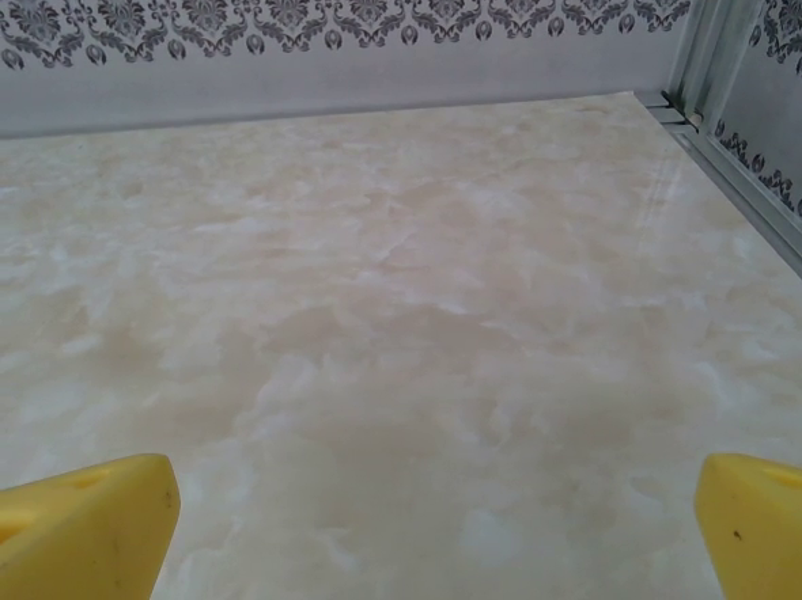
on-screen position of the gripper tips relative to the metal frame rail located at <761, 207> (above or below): Below.
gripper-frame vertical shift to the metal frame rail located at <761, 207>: 3.8 centimeters down.
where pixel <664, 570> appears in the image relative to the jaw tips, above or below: Below.
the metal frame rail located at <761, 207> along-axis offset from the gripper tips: 27.1 centimeters.
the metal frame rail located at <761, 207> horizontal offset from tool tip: 21.9 centimeters right.
